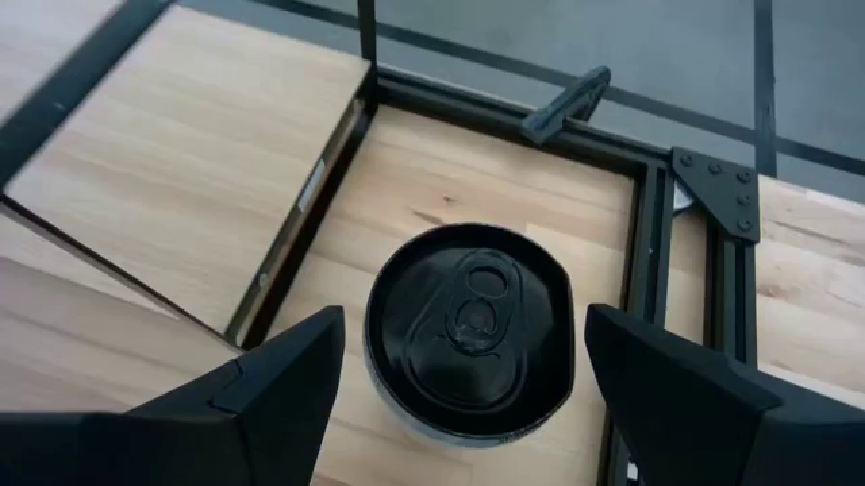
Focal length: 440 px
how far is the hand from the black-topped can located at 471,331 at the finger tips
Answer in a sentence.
The black-topped can located at 471,331 sits 0.4 cm from the gripper's fingertips.

